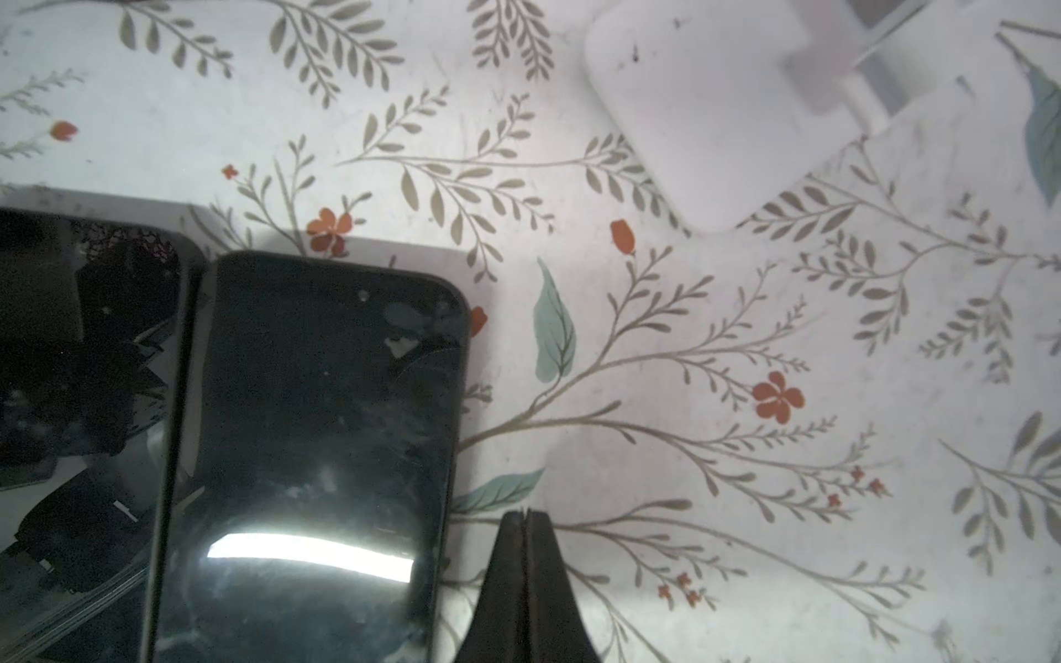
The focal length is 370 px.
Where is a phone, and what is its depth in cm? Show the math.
Pixel: (300, 556)
Opposite edges: (175, 453), (449, 488)
Size in the image = √((449 - 175)² + (488 - 453)²) = 276 px
Physical size ≈ 7.1 cm
Depth = focal length × physical size / size in the image = 370 × 7.1 / 276 = 9.5 cm
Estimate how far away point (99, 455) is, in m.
0.09
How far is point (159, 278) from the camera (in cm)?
9.5
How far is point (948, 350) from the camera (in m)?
0.11
